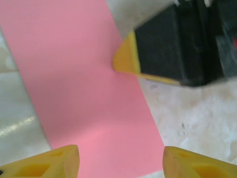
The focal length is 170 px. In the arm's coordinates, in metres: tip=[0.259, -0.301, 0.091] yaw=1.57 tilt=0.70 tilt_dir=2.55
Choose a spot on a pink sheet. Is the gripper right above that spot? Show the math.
Pink sheet: at (70, 63)
Where the gripper would land: (86, 134)
Offset right in the image ≈ -0.017 m
Offset up in the image ≈ 0.067 m
Image right, in the arm's axes = (cos(yaw), sin(yaw)) = (cos(1.57), sin(1.57)) = (0.001, 1.000)
Image up, in the arm's axes = (-sin(yaw), cos(yaw)) = (-1.000, 0.001)
Move = offset right × image right + offset up × image up = -0.017 × (0.001, 1.000) + 0.067 × (-1.000, 0.001) = (-0.067, -0.017) m
Goal = tip + move = (0.259, -0.301) + (-0.067, -0.017) = (0.192, -0.318) m
Distance to move = √((-0.067)² + (-0.017)²) = 0.069 m
Lined up (within 0.02 m)? 0.069 ≥ 0.02, so no
